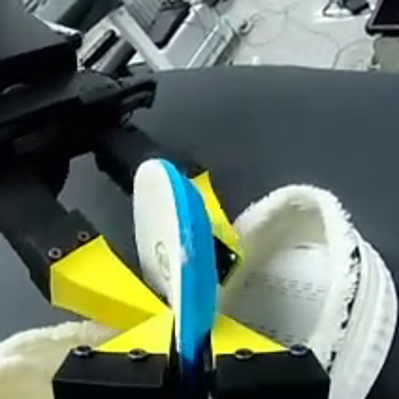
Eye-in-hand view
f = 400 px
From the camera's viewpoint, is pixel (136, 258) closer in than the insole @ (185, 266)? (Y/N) N
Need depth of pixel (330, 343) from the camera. 0.111 m
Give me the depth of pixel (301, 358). 0.084 m
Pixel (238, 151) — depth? 0.259 m
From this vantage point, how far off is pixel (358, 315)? 0.113 m
